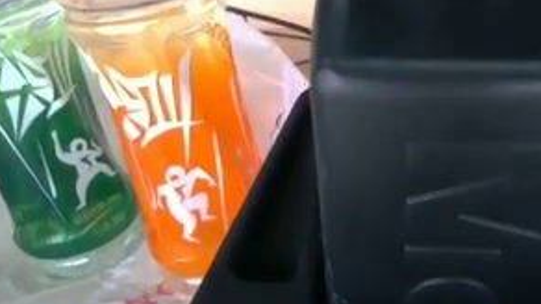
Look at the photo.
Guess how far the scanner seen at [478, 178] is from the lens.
6.0 centimetres
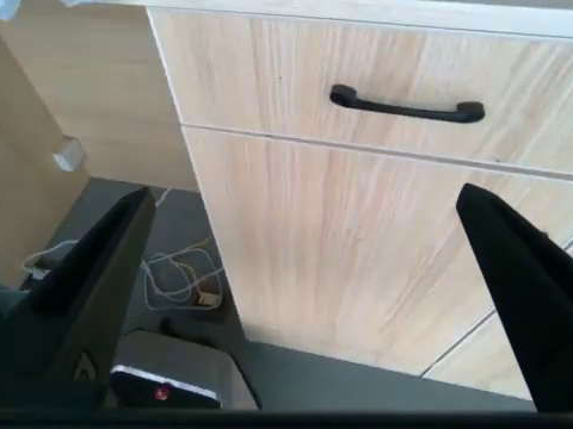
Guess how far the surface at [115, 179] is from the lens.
136.4 centimetres
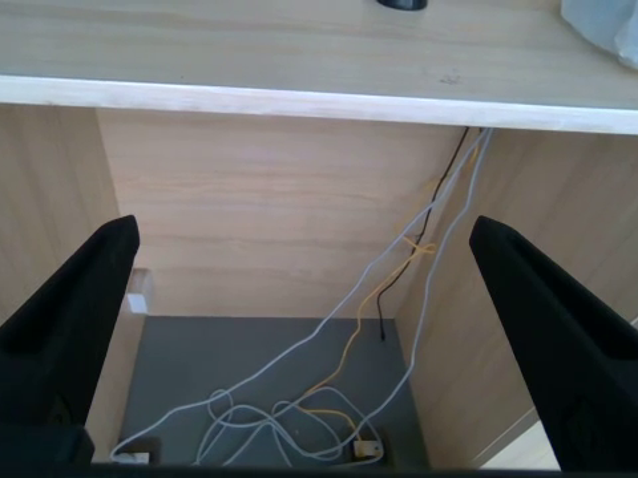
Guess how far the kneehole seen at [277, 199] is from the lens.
92.6 centimetres
